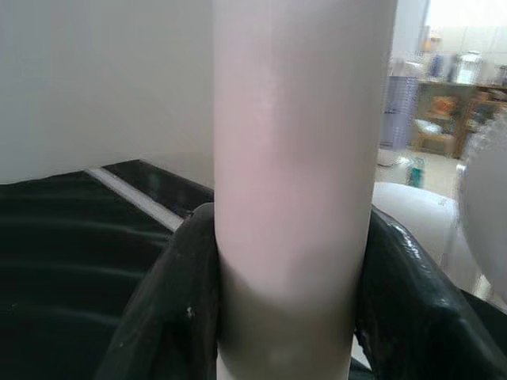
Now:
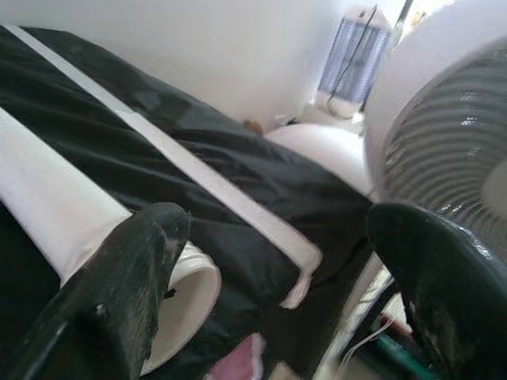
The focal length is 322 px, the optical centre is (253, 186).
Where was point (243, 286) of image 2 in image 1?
out of view
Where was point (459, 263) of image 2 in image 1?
on the gripper
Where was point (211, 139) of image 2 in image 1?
hidden
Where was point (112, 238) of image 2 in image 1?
on the gripper
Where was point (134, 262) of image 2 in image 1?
on the gripper
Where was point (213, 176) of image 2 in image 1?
hidden
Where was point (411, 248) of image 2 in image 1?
on the gripper
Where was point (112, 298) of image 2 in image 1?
on the gripper
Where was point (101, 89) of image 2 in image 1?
hidden
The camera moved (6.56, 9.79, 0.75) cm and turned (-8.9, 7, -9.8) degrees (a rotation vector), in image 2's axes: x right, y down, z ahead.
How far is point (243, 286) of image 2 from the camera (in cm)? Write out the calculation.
Match in image 1: out of view, so can't triangulate
Depth ≈ 20.0 cm
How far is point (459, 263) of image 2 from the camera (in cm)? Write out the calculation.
Match in image 1: it moves with the camera, so can't triangulate
Depth ≈ 6.5 cm
